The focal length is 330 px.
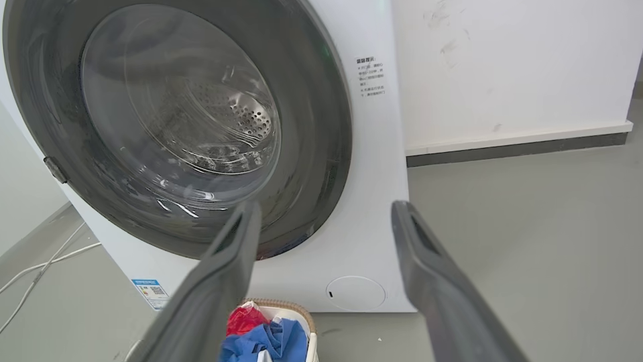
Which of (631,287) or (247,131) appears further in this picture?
(631,287)

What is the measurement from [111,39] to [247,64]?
187mm

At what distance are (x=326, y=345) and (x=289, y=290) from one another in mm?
135

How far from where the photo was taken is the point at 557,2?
834 mm

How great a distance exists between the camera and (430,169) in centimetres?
110.7

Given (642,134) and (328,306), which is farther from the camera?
(642,134)

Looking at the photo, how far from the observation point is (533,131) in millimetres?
1010

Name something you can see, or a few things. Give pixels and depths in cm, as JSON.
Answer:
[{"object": "door", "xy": [322, 121], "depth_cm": 40.0}]

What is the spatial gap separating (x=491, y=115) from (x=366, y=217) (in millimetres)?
695

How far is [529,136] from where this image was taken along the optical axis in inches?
40.08

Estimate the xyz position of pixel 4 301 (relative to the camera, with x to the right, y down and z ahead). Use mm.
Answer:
(-1020, 386, 1007)

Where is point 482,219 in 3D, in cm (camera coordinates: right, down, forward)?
(42.1, 10.1, 86.5)

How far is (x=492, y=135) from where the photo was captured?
40.71 inches

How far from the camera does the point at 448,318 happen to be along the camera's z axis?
72 millimetres

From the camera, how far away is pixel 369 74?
0.404 metres

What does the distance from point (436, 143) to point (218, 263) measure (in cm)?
107.5

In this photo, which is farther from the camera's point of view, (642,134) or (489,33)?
(642,134)

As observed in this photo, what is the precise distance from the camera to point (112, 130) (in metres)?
0.536
